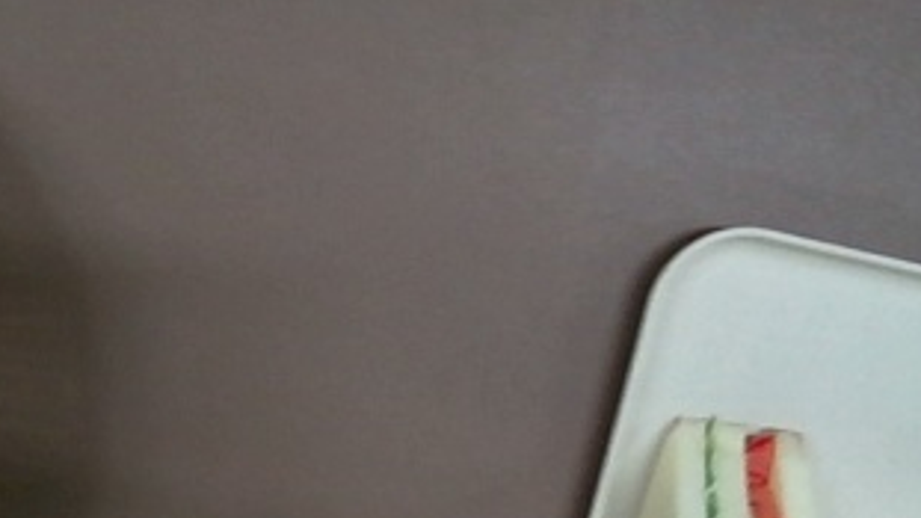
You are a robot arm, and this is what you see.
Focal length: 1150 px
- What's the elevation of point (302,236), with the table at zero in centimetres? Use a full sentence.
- Point (302,236) is 0.0 cm above the table.
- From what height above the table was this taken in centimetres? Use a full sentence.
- The camera is 41.8 cm above the table.
